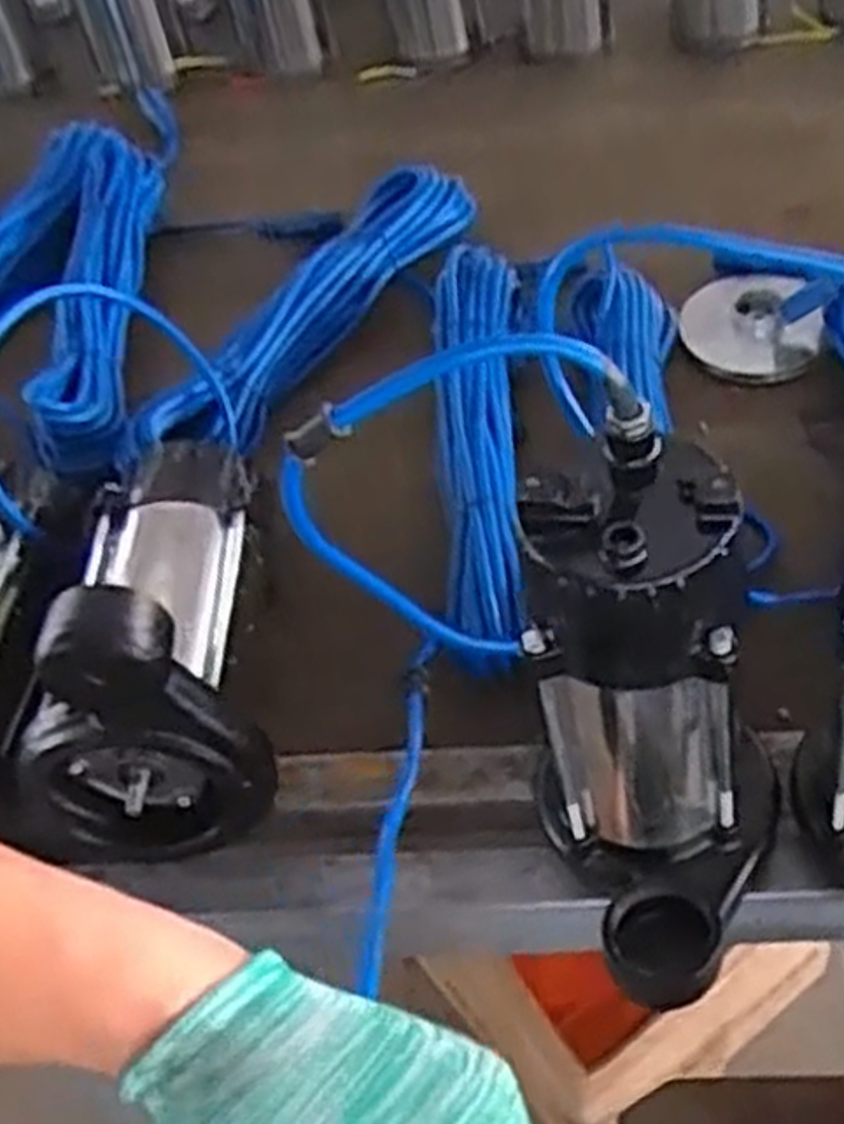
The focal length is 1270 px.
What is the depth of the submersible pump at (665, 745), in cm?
55.3
